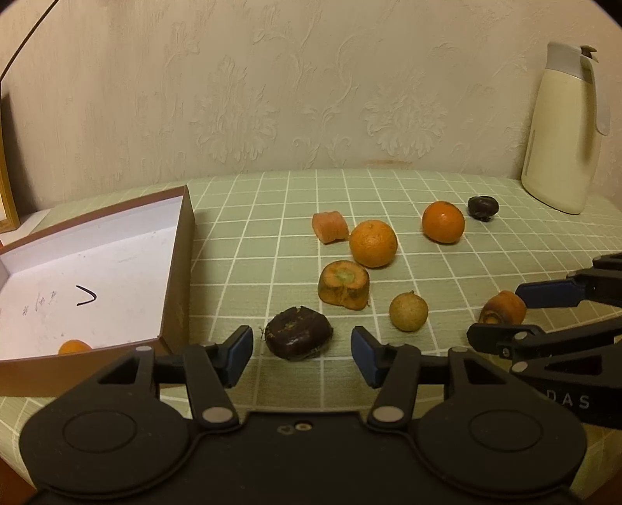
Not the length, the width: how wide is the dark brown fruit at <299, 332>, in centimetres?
3.4 cm
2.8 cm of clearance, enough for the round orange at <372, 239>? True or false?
false
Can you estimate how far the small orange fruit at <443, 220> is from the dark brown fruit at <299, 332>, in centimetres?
17.7 cm
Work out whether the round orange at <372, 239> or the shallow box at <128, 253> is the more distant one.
the shallow box
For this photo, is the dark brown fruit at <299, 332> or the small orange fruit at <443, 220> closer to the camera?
the dark brown fruit
